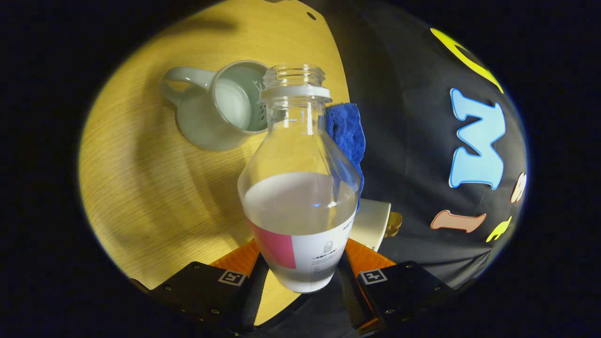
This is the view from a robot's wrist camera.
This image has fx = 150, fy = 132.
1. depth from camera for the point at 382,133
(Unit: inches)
Estimated at 15.5 inches.
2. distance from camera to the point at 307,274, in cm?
8.2 centimeters from the camera.
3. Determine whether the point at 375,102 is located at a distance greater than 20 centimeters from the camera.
yes
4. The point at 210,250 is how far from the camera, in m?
Approximately 0.136 meters.
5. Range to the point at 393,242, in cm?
Looks like 50.1 centimeters.
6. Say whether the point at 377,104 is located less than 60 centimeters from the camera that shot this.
yes
